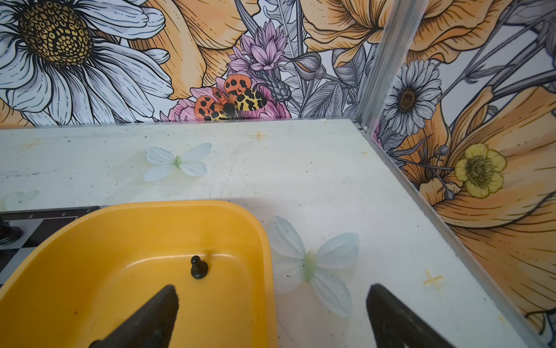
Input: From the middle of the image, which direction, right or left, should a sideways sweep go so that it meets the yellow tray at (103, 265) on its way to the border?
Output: left
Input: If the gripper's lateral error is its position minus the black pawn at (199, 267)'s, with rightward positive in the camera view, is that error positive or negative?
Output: positive
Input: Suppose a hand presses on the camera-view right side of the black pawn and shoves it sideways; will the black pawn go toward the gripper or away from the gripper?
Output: away from the gripper
